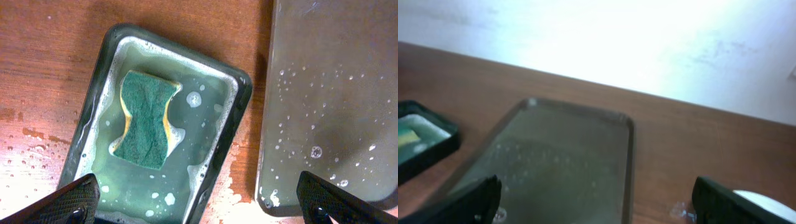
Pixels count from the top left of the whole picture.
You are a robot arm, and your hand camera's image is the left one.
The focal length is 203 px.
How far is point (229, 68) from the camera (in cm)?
26.4
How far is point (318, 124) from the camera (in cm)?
32.8
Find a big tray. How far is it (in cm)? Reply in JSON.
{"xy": [336, 93], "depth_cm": 32.6}
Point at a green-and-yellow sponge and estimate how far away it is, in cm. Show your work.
Location: (146, 118)
Edges: (135, 163), (152, 75)
Size in the image = √((152 − 135)² + (163 − 75)²) = 90 px
Physical size ≈ 11.4 cm
Distance from the camera = focal length × physical size / size in the image = 203 × 11.4 / 90 = 25.7 cm
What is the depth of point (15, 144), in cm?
26.3
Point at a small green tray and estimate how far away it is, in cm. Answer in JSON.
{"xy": [93, 124], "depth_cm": 26.8}
